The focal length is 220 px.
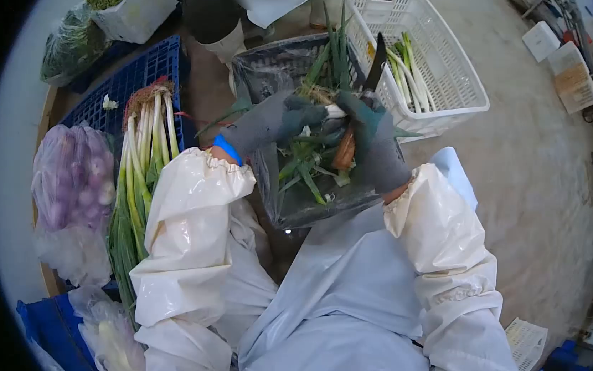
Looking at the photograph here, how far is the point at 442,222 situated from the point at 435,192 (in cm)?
4.2

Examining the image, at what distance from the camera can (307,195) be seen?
619 mm

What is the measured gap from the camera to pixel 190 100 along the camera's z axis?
0.841 m

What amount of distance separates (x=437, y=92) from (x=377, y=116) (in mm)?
745

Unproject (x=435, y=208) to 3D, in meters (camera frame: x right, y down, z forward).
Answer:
(0.175, 0.030, 0.236)

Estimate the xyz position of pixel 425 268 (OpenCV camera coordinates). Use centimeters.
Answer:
(17.8, 11.8, 25.3)

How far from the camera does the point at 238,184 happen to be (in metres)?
0.251

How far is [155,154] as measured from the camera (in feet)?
1.945

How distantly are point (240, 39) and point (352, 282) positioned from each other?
0.772 m

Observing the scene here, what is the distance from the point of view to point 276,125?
10.66 inches

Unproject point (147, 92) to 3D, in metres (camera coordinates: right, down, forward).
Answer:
(-0.535, -0.319, 0.587)

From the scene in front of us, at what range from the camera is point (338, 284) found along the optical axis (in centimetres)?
36.9

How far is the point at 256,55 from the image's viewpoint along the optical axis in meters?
0.533

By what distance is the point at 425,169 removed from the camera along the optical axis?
0.245m

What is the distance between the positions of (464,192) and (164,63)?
106.0 centimetres

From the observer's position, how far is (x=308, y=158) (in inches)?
26.93
